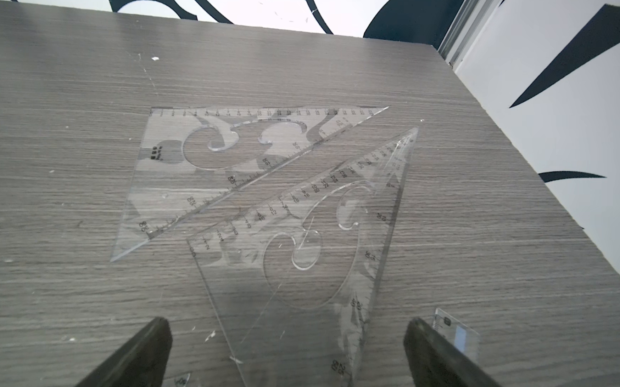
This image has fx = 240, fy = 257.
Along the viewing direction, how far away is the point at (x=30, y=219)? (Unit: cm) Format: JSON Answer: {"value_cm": 14.3}
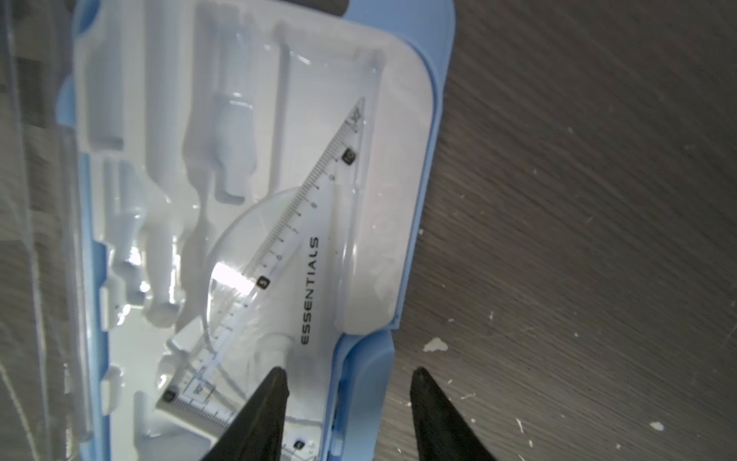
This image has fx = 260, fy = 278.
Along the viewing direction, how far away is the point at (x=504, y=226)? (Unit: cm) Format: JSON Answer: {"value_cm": 10.6}
